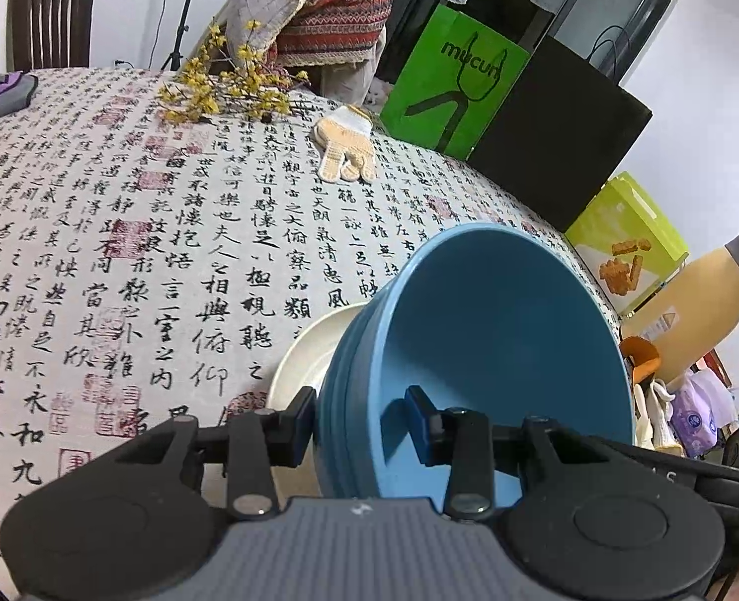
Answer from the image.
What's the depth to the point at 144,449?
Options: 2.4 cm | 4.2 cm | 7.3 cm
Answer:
7.3 cm
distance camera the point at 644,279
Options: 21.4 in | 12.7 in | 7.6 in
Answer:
21.4 in
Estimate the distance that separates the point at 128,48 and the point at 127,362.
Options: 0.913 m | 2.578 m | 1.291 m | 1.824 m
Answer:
1.824 m
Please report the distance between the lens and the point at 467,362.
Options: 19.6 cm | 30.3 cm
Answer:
19.6 cm
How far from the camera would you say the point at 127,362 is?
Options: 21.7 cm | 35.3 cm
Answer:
21.7 cm
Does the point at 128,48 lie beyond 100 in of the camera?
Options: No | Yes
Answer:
No
